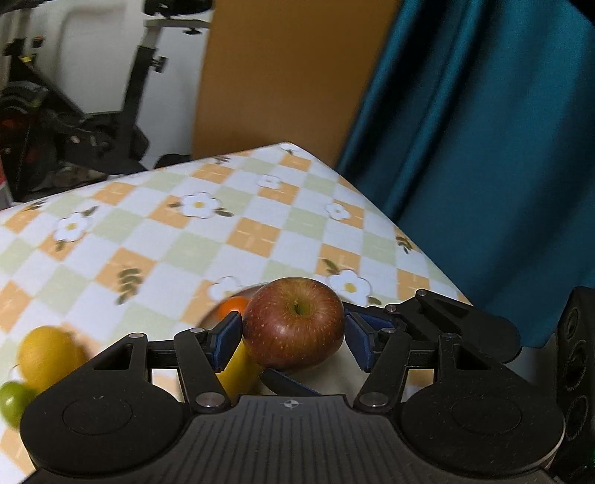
At what distance from the camera does the plate located at (344,376) appear?
A: 48 cm
B: 197 cm
C: 24 cm
D: 97 cm

C: 24 cm

At what distance from the camera does the yellow fruit located at (238,372) appear?
A: 8 cm
B: 18 cm

B: 18 cm

At what distance from the camera does the point at (305,223) appear?
A: 38 cm
B: 9 cm
C: 19 cm

A: 38 cm

At what distance from the camera does the blue curtain located at (483,167) appear?
A: 63 cm
B: 16 cm
C: 8 cm
D: 32 cm

D: 32 cm

At what distance from the camera does the red apple located at (293,327) appear?
A: 21 cm
B: 47 cm
C: 31 cm
D: 14 cm

D: 14 cm

At what distance from the camera does the table located at (222,231) appear?
A: 33 cm
B: 66 cm
C: 47 cm

A: 33 cm

I wonder if the point at (299,456) is further away from the camera than the point at (479,63).
A: Yes
B: No

B: No

